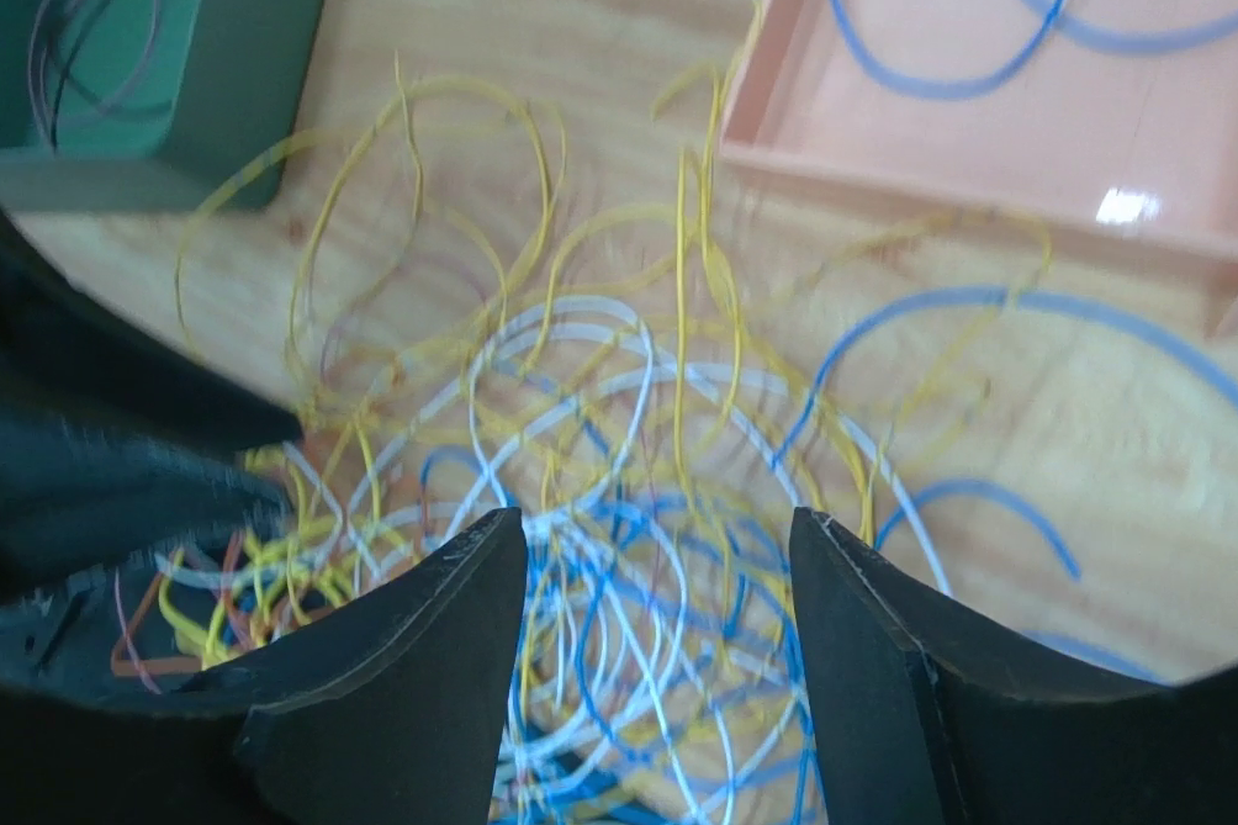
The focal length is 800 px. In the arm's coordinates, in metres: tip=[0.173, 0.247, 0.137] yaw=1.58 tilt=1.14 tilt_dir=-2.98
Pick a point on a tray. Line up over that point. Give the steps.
Tray: pixel (1168, 151)
Spot straight below the gripper: (778, 572)
Offset right in the picture ≈ 0.129 m
Offset up in the picture ≈ 0.125 m
Picture right, in the arm's axes = (cos(yaw), sin(yaw)) = (cos(1.58), sin(1.58)) = (-0.009, 1.000)
Picture up, in the arm's axes = (-sin(yaw), cos(yaw)) = (-1.000, -0.009)
Move = offset right · picture right + offset up · picture up = 0.129 · (-0.009, 1.000) + 0.125 · (-1.000, -0.009) = (-0.126, 0.128) m
Target = tip + move = (0.173, 0.247) + (-0.126, 0.128) = (0.047, 0.375) m
Distance to move = √((-0.126)² + 0.128²) = 0.180 m
Lined up before moving (within 0.02 m)? 0.180 ≥ 0.02, so no
